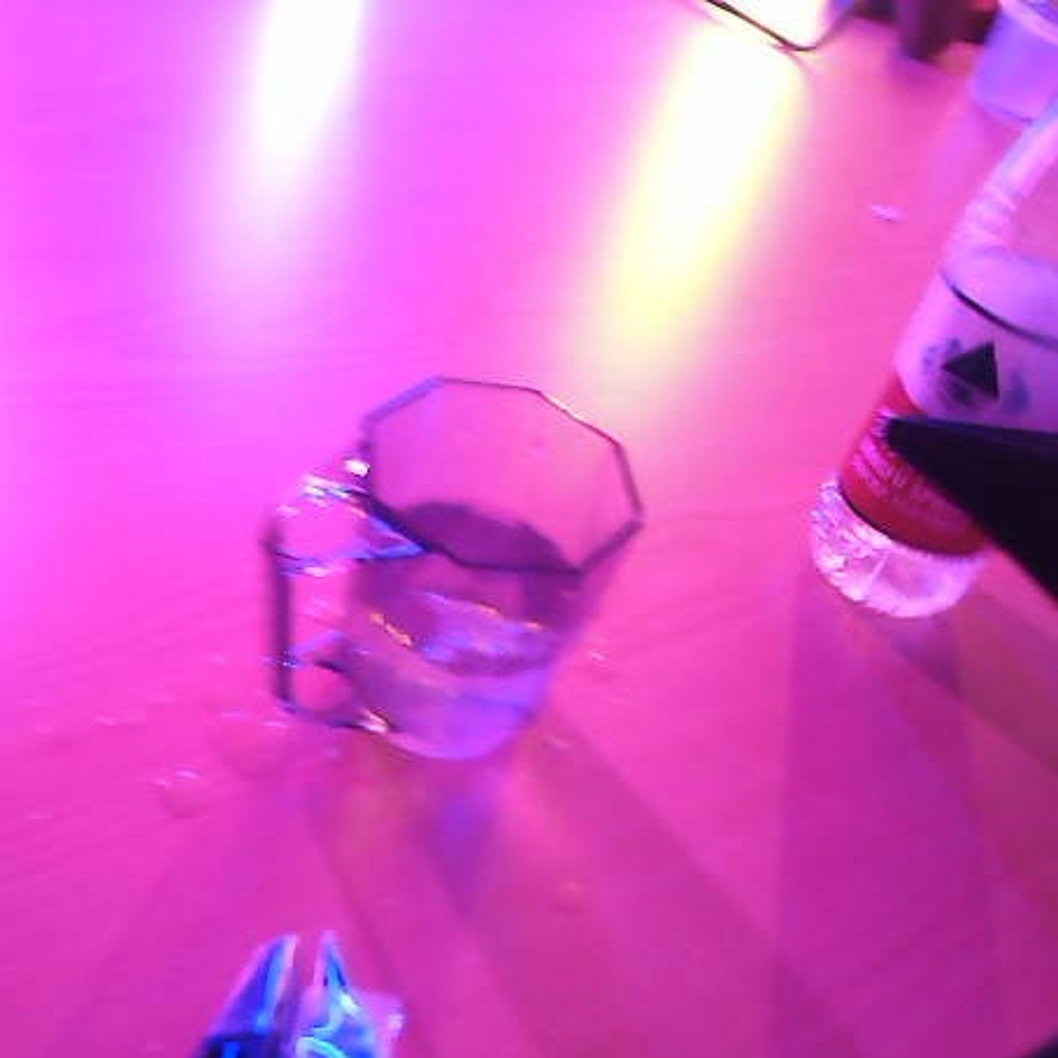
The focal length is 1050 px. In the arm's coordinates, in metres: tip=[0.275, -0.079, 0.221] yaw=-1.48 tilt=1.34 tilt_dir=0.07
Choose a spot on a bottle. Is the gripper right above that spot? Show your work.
Bottle: at (1017, 338)
Spot straight below the gripper: below the image
Gap right in the image ≈ 0.218 m
Gap up in the image ≈ 0.274 m
Image right, in the arm's axes = (cos(yaw), sin(yaw)) = (cos(-1.48), sin(-1.48)) = (0.091, -0.996)
Image up, in the arm's axes = (-sin(yaw), cos(yaw)) = (0.996, 0.091)
Move = gap right × image right + gap up × image up = 0.218 × (0.091, -0.996) + 0.274 × (0.996, 0.091) = (0.293, -0.192) m
New position = tip + move = (0.275, -0.079) + (0.293, -0.192) = (0.568, -0.271) m
Length of the move = √(0.293² + (-0.192)²) = 0.350 m
Lined up (within 0.02 m)? 0.350 ≥ 0.02, so no
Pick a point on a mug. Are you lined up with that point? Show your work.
Mug: at (477, 517)
Spot straight below the gripper: below the image
Gap right in the image ≈ 0.042 m
Gap up in the image ≈ 0.218 m
Image right, in the arm's axes = (cos(yaw), sin(yaw)) = (cos(-1.48), sin(-1.48)) = (0.091, -0.996)
Image up, in the arm's axes = (-sin(yaw), cos(yaw)) = (0.996, 0.091)
Move = gap right × image right + gap up × image up = 0.042 × (0.091, -0.996) + 0.218 × (0.996, 0.091) = (0.221, -0.022) m
New position = tip + move = (0.275, -0.079) + (0.221, -0.022) = (0.496, -0.101) m
Length of the move = √(0.221² + (-0.022)²) = 0.222 m
Lined up (within 0.02 m)? 0.222 ≥ 0.02, so no
